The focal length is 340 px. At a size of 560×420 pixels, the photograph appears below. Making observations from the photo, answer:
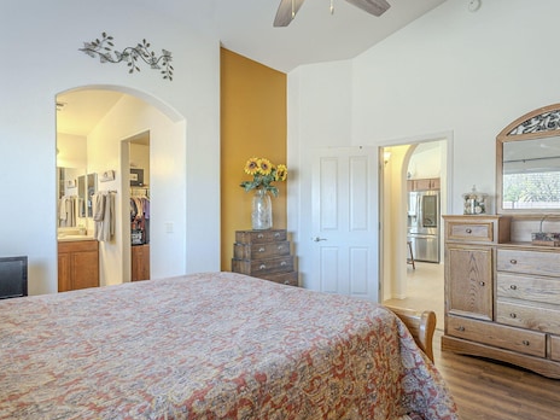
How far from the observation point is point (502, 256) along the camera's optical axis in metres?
2.63

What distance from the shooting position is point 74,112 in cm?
499

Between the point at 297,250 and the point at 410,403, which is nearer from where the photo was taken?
the point at 410,403

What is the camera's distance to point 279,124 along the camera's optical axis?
4.58 meters

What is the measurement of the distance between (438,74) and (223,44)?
2396 mm

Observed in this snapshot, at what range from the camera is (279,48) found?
405 cm

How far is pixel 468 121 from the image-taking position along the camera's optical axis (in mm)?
3280

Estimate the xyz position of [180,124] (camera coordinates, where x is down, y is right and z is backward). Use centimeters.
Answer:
(-89, -102, -366)

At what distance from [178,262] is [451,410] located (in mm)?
2959

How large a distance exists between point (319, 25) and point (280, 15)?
133 cm

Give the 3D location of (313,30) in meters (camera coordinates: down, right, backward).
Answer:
(-1.96, 0.38, -3.71)

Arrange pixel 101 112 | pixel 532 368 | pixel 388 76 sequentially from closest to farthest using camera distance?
pixel 532 368 → pixel 388 76 → pixel 101 112

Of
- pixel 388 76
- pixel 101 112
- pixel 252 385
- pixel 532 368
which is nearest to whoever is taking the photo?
pixel 252 385

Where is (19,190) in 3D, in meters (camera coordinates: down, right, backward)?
(-0.15, -1.90, -2.70)

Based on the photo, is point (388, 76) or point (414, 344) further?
point (388, 76)

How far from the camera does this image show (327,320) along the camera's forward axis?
136 centimetres

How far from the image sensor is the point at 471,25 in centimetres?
327

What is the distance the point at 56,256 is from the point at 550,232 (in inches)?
160

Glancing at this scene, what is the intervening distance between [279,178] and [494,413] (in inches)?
119

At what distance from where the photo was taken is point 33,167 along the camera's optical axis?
2748 millimetres

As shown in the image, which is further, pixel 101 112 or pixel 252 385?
pixel 101 112

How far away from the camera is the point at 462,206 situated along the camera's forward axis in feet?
10.7

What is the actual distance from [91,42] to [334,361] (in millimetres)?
3157
